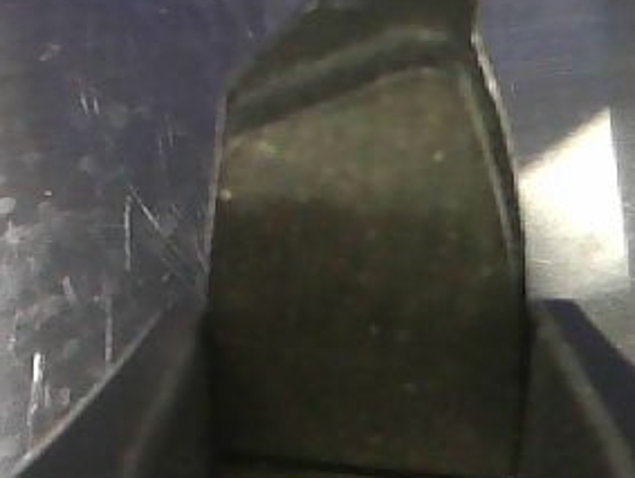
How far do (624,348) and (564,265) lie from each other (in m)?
0.028

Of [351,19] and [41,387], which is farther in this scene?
[41,387]

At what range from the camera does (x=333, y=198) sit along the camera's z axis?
0.364 ft

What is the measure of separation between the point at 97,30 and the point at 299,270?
24.4 cm

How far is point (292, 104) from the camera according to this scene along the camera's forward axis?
0.107 metres

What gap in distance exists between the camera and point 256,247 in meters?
0.114

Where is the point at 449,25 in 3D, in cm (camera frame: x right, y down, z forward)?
(1.3, -2.1, 10.7)

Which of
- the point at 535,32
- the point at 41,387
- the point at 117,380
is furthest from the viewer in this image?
the point at 535,32

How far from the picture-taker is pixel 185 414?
99mm

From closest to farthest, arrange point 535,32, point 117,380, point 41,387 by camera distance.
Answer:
point 117,380
point 41,387
point 535,32

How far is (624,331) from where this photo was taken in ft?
1.041

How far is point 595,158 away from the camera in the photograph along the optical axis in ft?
1.105

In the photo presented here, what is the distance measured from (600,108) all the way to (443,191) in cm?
24.9

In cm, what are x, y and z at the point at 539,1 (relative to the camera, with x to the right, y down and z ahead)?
(7.3, -7.8, 35.7)

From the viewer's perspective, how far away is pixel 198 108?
332 mm

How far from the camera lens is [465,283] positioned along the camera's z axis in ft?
0.373

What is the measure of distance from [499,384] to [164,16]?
0.249m

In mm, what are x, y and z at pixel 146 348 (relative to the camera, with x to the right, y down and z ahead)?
(-16, 10, 105)

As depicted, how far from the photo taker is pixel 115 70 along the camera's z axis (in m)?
0.334

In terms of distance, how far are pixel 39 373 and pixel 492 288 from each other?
209mm

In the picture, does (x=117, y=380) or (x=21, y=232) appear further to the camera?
(x=21, y=232)

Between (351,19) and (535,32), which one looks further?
(535,32)

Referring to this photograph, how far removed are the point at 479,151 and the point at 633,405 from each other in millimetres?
28
